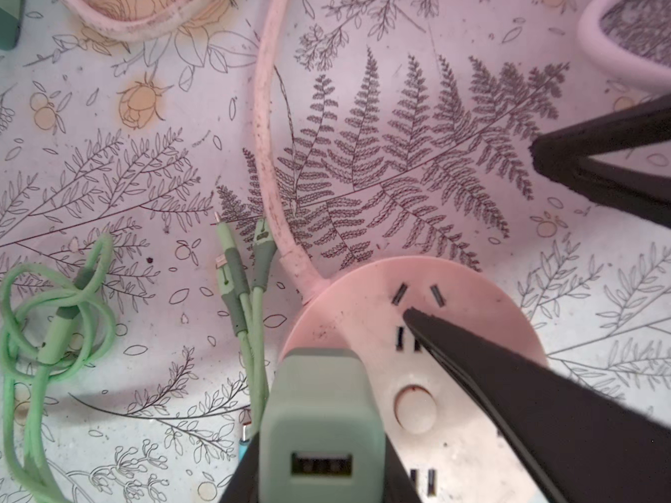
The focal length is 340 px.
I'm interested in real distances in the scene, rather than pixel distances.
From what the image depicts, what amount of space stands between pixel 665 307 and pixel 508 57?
0.389 feet

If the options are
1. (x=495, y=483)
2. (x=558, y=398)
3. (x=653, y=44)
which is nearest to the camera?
(x=558, y=398)

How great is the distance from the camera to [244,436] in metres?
0.144

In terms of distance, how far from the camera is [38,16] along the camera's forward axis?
144 mm

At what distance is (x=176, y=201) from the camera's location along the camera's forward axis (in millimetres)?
147

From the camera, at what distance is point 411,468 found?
105 millimetres

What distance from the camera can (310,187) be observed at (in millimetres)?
146

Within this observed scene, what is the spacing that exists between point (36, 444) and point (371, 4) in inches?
8.90

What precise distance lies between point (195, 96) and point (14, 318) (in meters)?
0.124

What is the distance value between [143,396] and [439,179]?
0.527ft

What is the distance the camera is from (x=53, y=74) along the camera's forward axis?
14.5cm

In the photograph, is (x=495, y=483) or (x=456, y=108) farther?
(x=456, y=108)

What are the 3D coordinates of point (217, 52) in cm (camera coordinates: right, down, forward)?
(-5.1, -8.0, 14.4)

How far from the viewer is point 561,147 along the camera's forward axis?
11.8 cm

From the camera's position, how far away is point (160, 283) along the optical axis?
14.9 cm

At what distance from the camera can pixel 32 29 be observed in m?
0.145

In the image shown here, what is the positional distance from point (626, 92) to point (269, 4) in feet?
0.501

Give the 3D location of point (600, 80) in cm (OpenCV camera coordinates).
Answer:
(10.9, -6.6, 14.4)

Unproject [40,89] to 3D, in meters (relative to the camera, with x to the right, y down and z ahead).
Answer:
(-0.132, -0.068, 0.146)

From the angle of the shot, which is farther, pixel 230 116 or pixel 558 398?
pixel 230 116

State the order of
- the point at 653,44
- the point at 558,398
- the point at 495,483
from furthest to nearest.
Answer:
the point at 653,44
the point at 495,483
the point at 558,398

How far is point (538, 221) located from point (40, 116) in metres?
0.223

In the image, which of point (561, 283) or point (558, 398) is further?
point (561, 283)
